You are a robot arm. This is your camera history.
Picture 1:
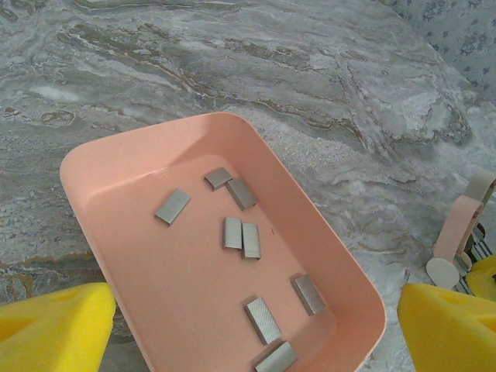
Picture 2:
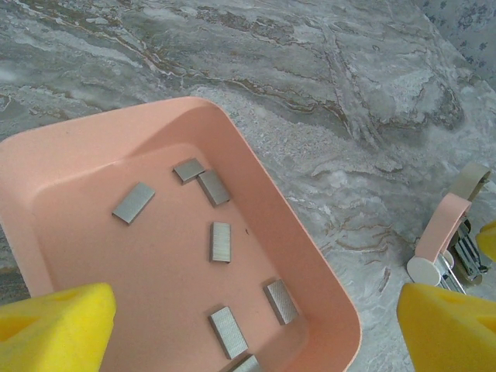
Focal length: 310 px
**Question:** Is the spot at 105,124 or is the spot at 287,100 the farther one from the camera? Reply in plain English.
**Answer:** That's the spot at 287,100.

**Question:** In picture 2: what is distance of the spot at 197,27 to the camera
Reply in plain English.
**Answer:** About 0.301 m from the camera.

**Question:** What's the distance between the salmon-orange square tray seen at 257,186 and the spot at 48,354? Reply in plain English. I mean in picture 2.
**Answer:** About 0.145 m.

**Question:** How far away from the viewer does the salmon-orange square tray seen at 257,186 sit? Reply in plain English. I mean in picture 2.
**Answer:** Maybe 0.198 m.

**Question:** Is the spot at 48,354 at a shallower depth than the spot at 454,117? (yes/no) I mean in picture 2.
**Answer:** Yes

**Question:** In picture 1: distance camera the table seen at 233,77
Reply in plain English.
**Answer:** I'd estimate 0.325 m.

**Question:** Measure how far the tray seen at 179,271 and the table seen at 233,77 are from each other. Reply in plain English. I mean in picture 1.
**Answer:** Looks like 0.217 m.

